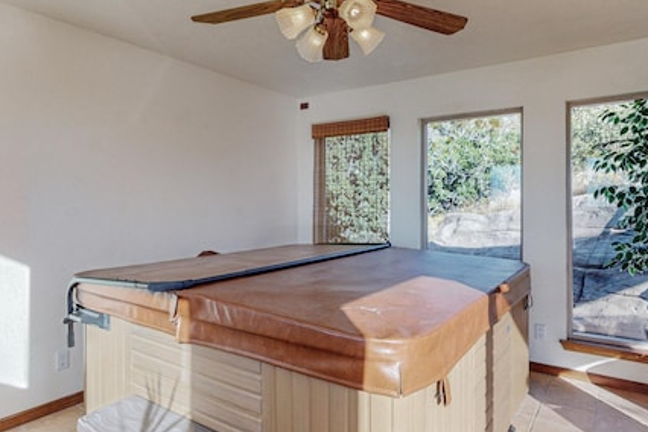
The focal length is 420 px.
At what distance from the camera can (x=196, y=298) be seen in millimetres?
1517

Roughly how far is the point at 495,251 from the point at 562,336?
78 cm

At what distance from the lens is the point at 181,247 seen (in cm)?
346

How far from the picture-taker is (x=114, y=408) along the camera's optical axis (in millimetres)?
1698

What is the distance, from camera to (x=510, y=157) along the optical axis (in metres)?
3.28

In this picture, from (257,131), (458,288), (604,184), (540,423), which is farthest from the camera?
(257,131)

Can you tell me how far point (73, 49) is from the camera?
280 centimetres

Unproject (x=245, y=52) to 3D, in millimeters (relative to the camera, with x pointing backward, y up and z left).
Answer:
(-3186, 1242, 577)

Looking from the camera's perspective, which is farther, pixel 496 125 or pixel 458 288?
pixel 496 125

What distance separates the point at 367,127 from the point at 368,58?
0.80 meters

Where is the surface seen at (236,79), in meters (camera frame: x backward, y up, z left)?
(-3.87, 1.25, 0.78)

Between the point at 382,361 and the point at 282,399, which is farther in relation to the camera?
the point at 282,399

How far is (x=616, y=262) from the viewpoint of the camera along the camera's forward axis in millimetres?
2658

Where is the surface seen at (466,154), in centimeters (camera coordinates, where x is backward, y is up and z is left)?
(-352, 54, -124)

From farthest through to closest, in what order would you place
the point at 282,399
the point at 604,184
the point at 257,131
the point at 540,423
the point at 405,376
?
the point at 257,131, the point at 604,184, the point at 540,423, the point at 282,399, the point at 405,376

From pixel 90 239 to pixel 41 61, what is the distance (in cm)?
114

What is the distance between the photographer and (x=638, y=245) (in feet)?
8.25

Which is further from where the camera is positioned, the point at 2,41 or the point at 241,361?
the point at 2,41

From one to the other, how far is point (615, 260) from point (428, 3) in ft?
6.46

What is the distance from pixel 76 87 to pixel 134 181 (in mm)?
708

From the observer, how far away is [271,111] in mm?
4251

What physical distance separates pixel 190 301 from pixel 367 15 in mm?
1284

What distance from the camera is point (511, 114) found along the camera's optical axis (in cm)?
328
